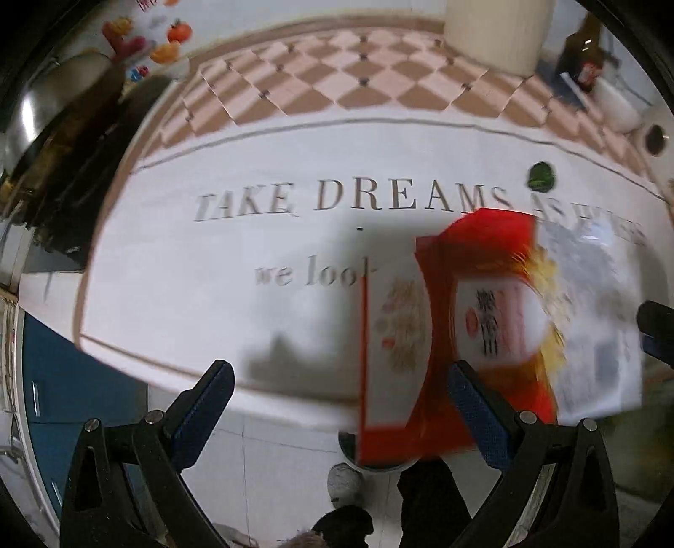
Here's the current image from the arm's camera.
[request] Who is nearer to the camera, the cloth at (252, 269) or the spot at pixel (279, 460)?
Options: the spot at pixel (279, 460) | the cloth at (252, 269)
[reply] the cloth at (252, 269)
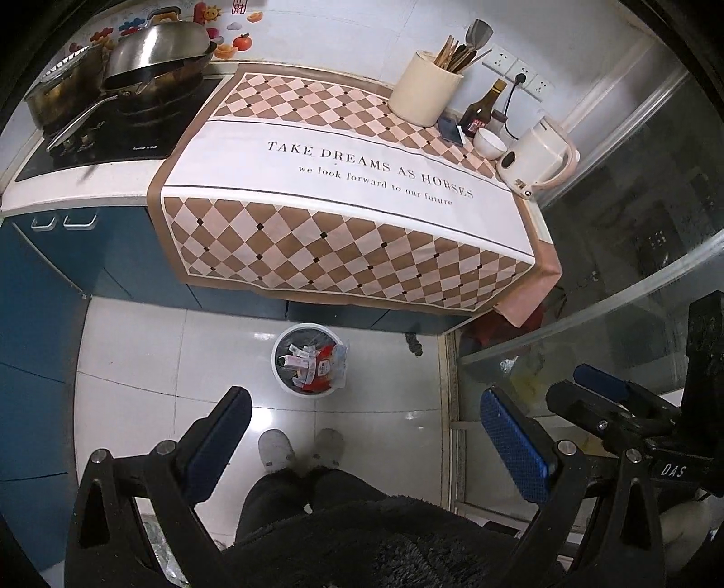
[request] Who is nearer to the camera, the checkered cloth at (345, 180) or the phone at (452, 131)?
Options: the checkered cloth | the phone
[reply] the checkered cloth
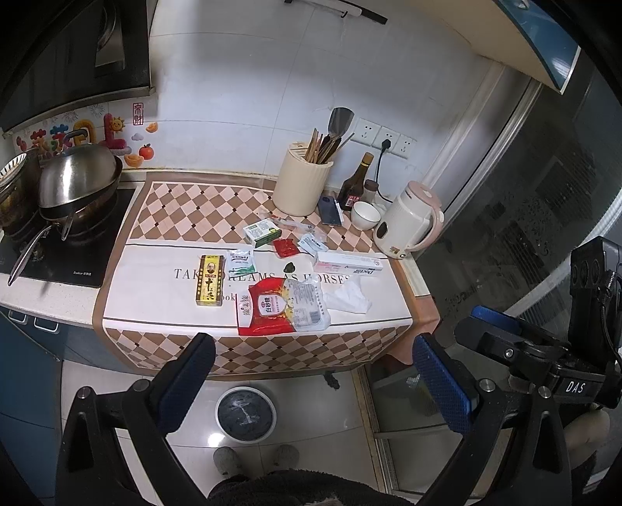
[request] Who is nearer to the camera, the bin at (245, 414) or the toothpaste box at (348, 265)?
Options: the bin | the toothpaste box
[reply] the toothpaste box
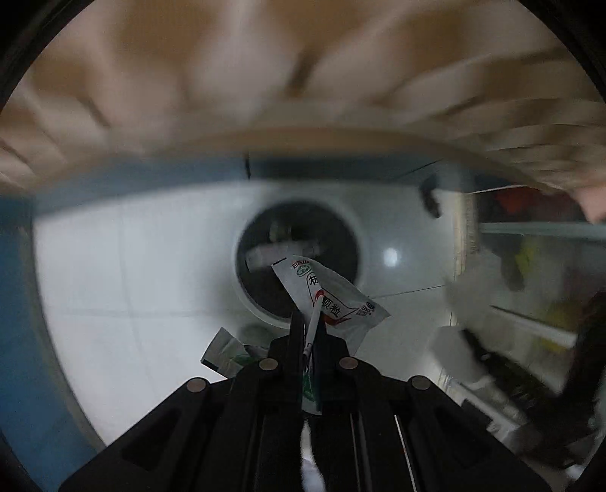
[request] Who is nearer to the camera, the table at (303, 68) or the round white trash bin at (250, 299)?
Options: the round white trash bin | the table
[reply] the table
